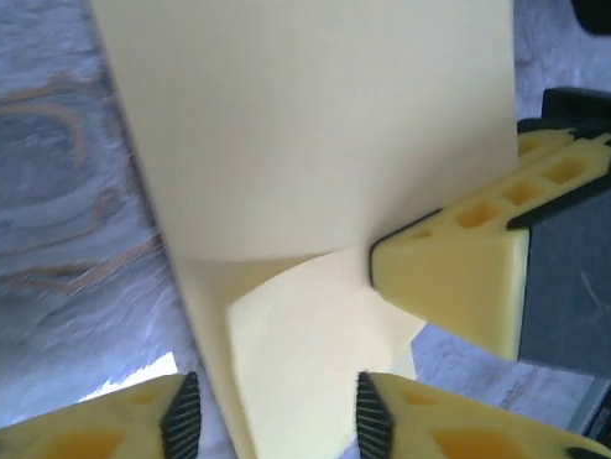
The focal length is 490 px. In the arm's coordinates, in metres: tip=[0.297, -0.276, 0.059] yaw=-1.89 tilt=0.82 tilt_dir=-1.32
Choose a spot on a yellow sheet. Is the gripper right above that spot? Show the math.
Yellow sheet: at (309, 85)
Going straight down, the gripper lands at: (161, 346)
Gap right in the picture ≈ 0.033 m
Gap up in the picture ≈ 0.069 m
Picture right, in the arm's axes = (cos(yaw), sin(yaw)) = (cos(-1.89), sin(-1.89)) = (-0.314, -0.949)
Picture up, in the arm's axes = (-sin(yaw), cos(yaw)) = (0.949, -0.314)
Move = gap right × picture right + gap up × picture up = 0.033 × (-0.314, -0.949) + 0.069 × (0.949, -0.314) = (0.055, -0.053) m
Goal = tip + move = (0.297, -0.276) + (0.055, -0.053) = (0.352, -0.329) m
Distance to move = √(0.055² + (-0.053)²) = 0.076 m
Lined up (within 0.02 m)? 0.076 ≥ 0.02, so no
